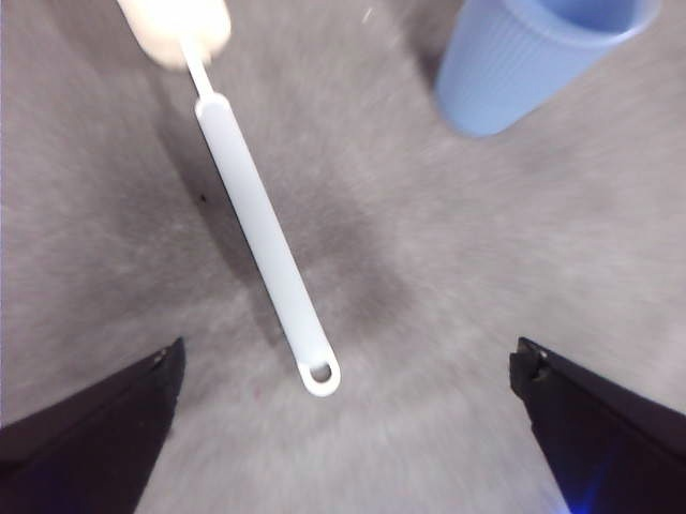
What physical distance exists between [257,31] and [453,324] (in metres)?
0.219

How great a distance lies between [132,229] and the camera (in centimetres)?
25.5

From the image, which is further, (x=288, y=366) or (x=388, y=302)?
(x=388, y=302)

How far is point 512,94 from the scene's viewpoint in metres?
0.264

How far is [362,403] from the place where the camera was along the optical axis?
25.3 centimetres

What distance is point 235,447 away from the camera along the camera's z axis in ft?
0.770

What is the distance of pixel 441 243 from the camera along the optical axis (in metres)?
0.289

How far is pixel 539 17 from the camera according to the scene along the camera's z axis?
0.719 ft

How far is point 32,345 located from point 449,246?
222mm

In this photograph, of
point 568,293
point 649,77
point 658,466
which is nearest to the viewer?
point 658,466

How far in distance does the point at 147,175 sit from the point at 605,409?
24.9 cm

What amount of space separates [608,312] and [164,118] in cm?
28.6

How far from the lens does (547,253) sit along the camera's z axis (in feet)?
0.987

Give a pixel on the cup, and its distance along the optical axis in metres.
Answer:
(526, 54), 0.233 metres

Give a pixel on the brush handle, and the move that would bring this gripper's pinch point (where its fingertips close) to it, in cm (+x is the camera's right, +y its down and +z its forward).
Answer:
[262, 241], offset (-4.6, -3.5, 11.7)

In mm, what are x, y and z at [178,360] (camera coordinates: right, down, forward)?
(-40, 24, 112)

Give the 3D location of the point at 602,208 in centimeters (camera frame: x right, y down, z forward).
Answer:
(16.4, -3.2, 31.9)

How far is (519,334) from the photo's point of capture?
0.281 metres

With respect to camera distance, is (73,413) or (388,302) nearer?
(73,413)
